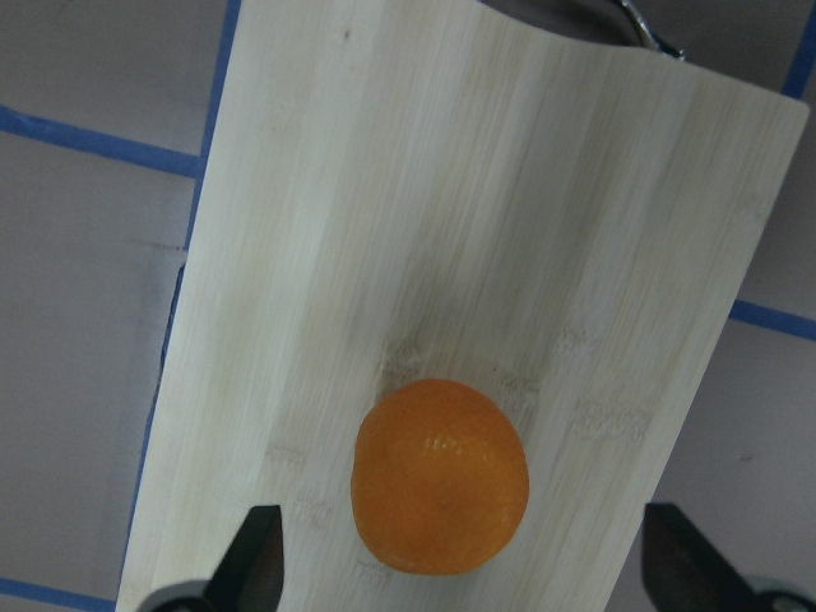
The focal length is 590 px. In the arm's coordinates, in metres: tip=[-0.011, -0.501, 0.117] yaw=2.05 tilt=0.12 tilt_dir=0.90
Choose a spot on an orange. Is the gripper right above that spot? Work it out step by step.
Orange: pixel (440, 481)
Spot straight below the gripper: (439, 435)
Gap right in the picture: about 0.000 m
Gap up in the picture: about -0.013 m
Picture right, in the arm's axes = (cos(yaw), sin(yaw)) = (cos(2.05), sin(2.05)) = (-0.461, 0.887)
Picture up, in the arm's axes = (-sin(yaw), cos(yaw)) = (-0.887, -0.461)
Move = gap right * picture right + gap up * picture up = 0.000 * (-0.461, 0.887) + (-0.013) * (-0.887, -0.461) = (0.012, 0.006) m
New position = tip + move = (-0.011, -0.501) + (0.012, 0.006) = (0.001, -0.495) m
Length of the move = sqrt(0.012^2 + 0.006^2) = 0.013 m
Lined up (within 0.02 m)? 0.013 < 0.02, so yes
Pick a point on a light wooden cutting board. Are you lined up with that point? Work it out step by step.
Light wooden cutting board: pixel (472, 196)
Spot straight below the gripper: (439, 435)
Gap right in the picture: about 0.021 m
Gap up in the picture: about 0.082 m
Picture right, in the arm's axes = (cos(yaw), sin(yaw)) = (cos(2.05), sin(2.05)) = (-0.461, 0.887)
Picture up, in the arm's axes = (-sin(yaw), cos(yaw)) = (-0.887, -0.461)
Move = gap right * picture right + gap up * picture up = 0.021 * (-0.461, 0.887) + 0.082 * (-0.887, -0.461) = (-0.082, -0.019) m
New position = tip + move = (-0.011, -0.501) + (-0.082, -0.019) = (-0.093, -0.520) m
Length of the move = sqrt((-0.082)^2 + (-0.019)^2) = 0.084 m
Lined up (within 0.02 m)? 0.084 >= 0.02, so no
